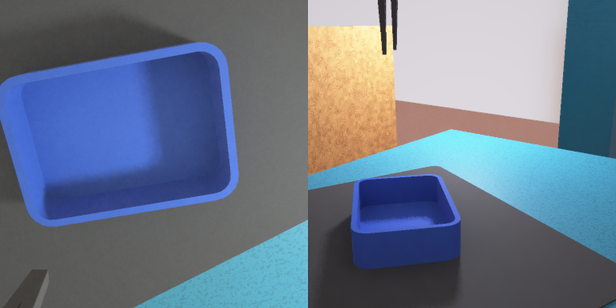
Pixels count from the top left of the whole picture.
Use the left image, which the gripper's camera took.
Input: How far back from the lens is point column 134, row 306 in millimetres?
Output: around 388 millimeters
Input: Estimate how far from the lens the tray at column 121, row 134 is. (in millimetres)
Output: around 326 millimeters
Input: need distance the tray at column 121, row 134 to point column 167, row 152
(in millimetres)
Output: around 46 millimeters
